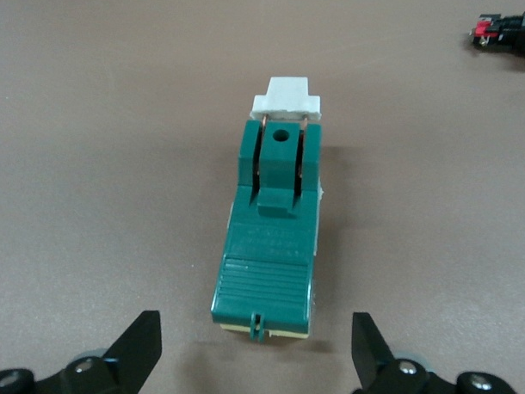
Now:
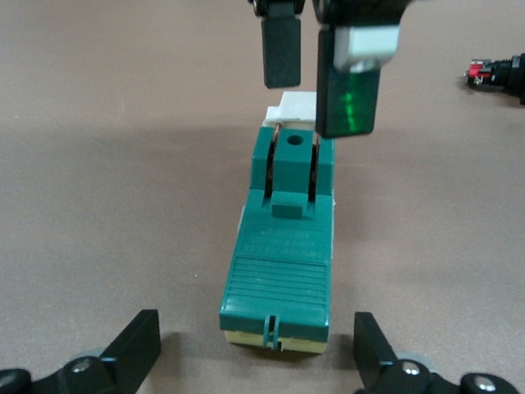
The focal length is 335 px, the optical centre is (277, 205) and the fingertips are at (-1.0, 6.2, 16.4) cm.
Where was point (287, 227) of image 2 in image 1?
[273, 226]
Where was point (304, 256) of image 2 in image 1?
[287, 256]
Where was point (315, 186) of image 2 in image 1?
[301, 181]
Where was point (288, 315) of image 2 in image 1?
[272, 313]
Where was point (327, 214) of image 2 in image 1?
[311, 211]
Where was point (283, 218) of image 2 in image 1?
[269, 216]
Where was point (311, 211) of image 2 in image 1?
[296, 208]
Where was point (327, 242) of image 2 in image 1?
[310, 240]
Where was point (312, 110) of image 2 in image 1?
[299, 100]
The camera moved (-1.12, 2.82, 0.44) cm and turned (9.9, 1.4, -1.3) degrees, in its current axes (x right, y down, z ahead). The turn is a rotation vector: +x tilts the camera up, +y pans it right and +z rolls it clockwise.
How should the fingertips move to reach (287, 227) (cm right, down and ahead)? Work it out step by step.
In image 1: (273, 226)
Lens distortion: small
With the camera's turn undone = (273, 226) rotated by (-9.9, -1.4, 1.3) degrees = (263, 285)
Shift in y = 285 - 227 = 58 px
Pixels from centre = 285 - 205 = 80 px
Depth = (focal length * move down - pixels from centre * move ahead) / shift = (335 * 2.82 - 80 * 0.44) / 58 = (944.7 - 35.2) / 58 = 909.5 / 58 = 15.7 cm
Right of the camera = (x - centre x) * depth / focal length = (287 - 277) * 15.7 / 335 = 0.5 cm
Down from the camera = (y - centre y) * depth / focal length = (227 - 205) * 15.7 / 335 = 1.0 cm
From the fingertips = (right, down, depth) - fingertips = (0.5, 1.0, 15.7) - (-1.0, 6.2, 16.4) = (1.5, -5.2, -0.7) cm
Would closing now pinch that exact spot? no
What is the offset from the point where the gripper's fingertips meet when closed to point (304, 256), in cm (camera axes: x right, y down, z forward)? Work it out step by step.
In image 1: (287, 256)
Lens distortion: small
With the camera's turn undone = (287, 256) rotated by (-9.9, -1.4, 1.3) degrees = (277, 318)
Shift in y = 318 - 256 = 62 px
Pixels from centre = 318 - 205 = 113 px
Depth = (focal length * move down - pixels from centre * move ahead) / shift = (335 * 2.82 - 113 * 0.44) / 62 = (944.7 - 49.72) / 62 = 894.98 / 62 = 14.4 cm
Right of the camera = (x - centre x) * depth / focal length = (304 - 277) * 14.4 / 335 = 1.2 cm
Down from the camera = (y - centre y) * depth / focal length = (256 - 205) * 14.4 / 335 = 2.2 cm
From the fingertips = (right, down, depth) - fingertips = (1.2, 2.2, 14.4) - (-1.0, 6.2, 16.4) = (2.2, -4.0, -2.0) cm
Would closing now pinch that exact spot? no
